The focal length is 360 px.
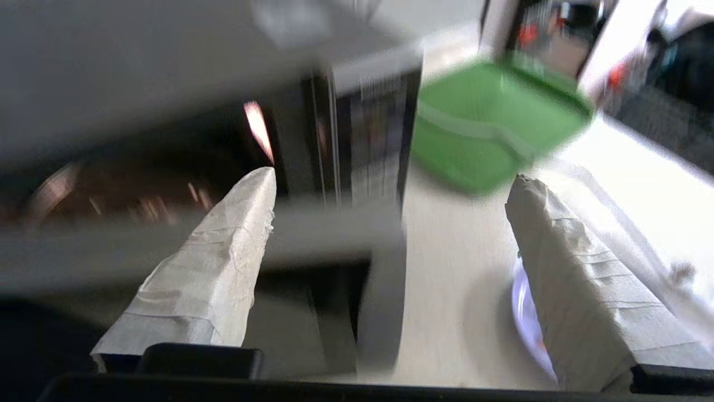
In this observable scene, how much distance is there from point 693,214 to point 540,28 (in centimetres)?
113.2

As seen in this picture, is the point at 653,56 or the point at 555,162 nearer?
the point at 555,162

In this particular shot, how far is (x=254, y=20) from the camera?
0.332 metres

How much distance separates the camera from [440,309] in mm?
454

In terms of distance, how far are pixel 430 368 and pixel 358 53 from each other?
0.344 metres

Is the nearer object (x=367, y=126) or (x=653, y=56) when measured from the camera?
(x=367, y=126)

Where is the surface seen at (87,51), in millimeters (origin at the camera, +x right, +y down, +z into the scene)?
(-223, -124, 295)

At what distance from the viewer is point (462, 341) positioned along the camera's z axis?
431mm

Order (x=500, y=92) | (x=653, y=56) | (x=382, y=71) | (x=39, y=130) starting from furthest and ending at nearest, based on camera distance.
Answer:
1. (x=653, y=56)
2. (x=500, y=92)
3. (x=382, y=71)
4. (x=39, y=130)

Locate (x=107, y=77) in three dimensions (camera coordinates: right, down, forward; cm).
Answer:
(-19.0, -9.4, 27.1)

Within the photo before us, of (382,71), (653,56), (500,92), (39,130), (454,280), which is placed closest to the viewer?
(39,130)

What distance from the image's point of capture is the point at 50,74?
0.893ft

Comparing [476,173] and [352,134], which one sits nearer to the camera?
[352,134]

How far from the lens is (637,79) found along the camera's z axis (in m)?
1.061

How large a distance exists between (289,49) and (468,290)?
356 millimetres

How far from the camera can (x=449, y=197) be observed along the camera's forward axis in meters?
0.559

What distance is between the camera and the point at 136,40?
30.6 cm

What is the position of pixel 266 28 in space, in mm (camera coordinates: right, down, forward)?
(-82, -155, 321)

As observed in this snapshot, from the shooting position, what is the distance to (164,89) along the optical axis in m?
0.264

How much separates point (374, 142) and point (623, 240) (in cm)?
40.4

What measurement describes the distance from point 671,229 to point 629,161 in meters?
0.137

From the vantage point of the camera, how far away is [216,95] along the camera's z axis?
0.263m

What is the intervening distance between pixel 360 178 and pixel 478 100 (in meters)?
0.418
